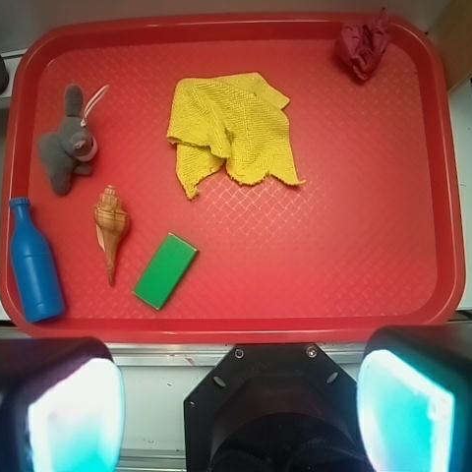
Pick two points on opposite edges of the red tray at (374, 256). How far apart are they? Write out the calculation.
Real size ~ 42.4 cm
Edge pixels: (4, 180), (456, 176)
Size in pixels = sqrt((456 - 4)**2 + (180 - 176)**2) = 452 px
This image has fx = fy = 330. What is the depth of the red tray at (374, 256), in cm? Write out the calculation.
Depth = focal length * real size / size in pixels = 330 * 42.4 / 452 = 31.0 cm
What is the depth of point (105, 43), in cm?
31.4
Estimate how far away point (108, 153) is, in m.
0.307
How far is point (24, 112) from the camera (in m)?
0.306
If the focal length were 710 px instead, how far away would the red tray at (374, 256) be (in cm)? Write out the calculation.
Depth = focal length * real size / size in pixels = 710 * 42.4 / 452 = 66.6 cm
